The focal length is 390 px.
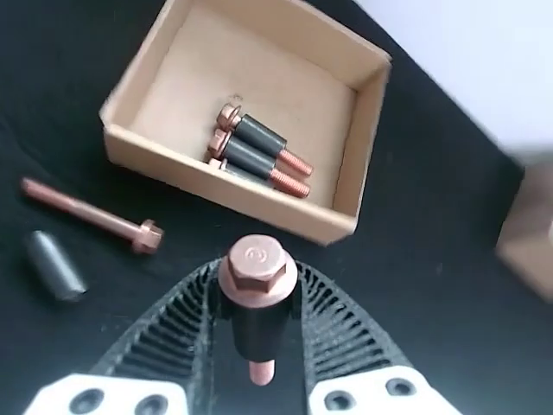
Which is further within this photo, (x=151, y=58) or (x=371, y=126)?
(x=371, y=126)

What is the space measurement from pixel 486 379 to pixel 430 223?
0.404 feet

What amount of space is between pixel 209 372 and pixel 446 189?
0.976ft

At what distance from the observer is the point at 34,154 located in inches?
8.97

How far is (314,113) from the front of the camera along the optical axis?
1.022 feet

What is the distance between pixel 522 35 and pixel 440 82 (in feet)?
0.256

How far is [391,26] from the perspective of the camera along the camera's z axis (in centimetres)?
37.4

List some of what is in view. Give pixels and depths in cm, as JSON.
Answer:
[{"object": "box", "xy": [215, 186], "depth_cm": 23.4}, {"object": "sleeve", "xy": [259, 332], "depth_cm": 12.4}]

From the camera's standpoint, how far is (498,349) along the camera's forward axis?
307 mm

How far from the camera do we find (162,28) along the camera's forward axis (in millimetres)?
253

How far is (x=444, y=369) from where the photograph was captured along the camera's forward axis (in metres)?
0.283

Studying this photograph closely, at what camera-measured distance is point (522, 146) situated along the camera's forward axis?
38.6cm

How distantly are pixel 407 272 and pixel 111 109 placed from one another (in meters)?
0.229

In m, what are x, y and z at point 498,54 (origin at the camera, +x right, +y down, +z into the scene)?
(0.187, -0.134, 0.343)

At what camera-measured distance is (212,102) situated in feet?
0.924

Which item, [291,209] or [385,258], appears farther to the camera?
[385,258]

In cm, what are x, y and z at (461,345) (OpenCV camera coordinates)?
(13.3, 10.4, 29.5)

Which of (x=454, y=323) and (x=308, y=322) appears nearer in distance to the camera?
(x=308, y=322)
